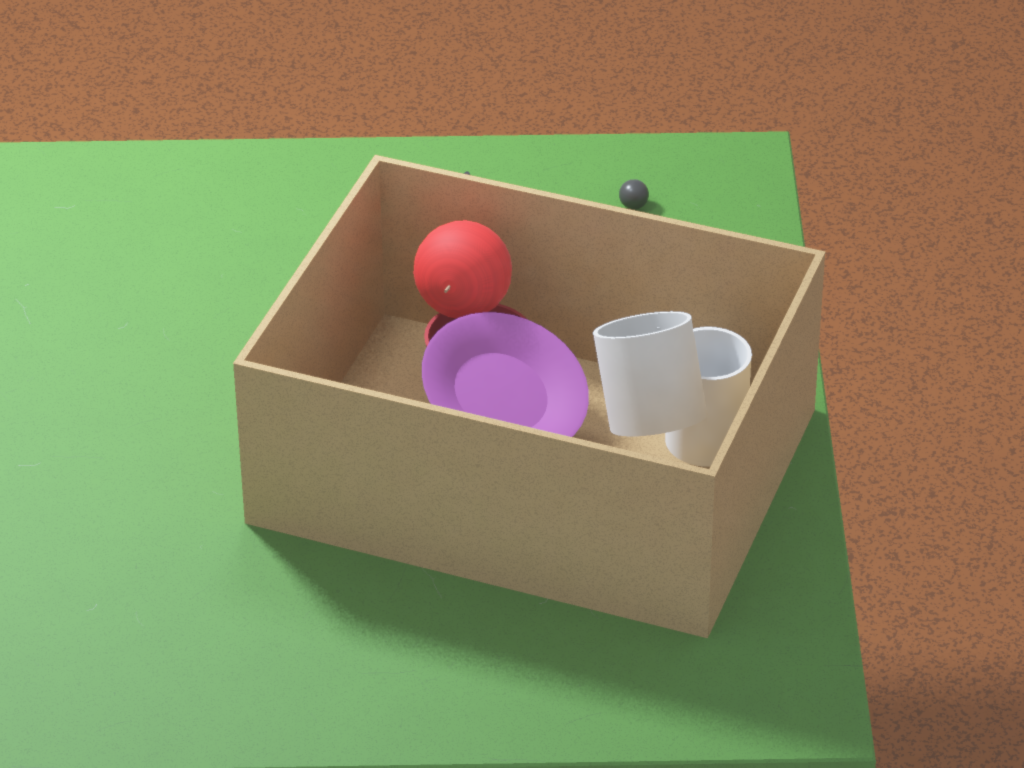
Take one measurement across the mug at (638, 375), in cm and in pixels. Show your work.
True span ≈ 7.7 cm
Edge pixels: (602, 382), (698, 366)
Span in the image = √((698 − 602)² + (382 − 366)²) = 97 px
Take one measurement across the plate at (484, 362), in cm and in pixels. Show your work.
True span ≈ 13.8 cm
Edge pixels: (426, 349), (587, 386)
Span in the image = √((587 − 426)² + (386 − 349)²) = 165 px
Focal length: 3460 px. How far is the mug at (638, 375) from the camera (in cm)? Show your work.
Distance from the camera = focal length × true span ÷ span in the image = 3460 × 7.7 ÷ 97 = 274.7 cm
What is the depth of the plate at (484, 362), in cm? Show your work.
Distance from the camera = focal length × true span ÷ span in the image = 3460 × 13.8 ÷ 165 = 289.4 cm
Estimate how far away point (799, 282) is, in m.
2.875
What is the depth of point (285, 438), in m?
2.776
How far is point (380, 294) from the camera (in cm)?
303.9
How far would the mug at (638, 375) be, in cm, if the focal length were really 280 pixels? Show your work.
Distance from the camera = focal length × true span ÷ span in the image = 280 × 7.7 ÷ 97 = 22.2 cm
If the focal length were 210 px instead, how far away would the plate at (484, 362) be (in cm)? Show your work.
Distance from the camera = focal length × true span ÷ span in the image = 210 × 13.8 ÷ 165 = 17.6 cm
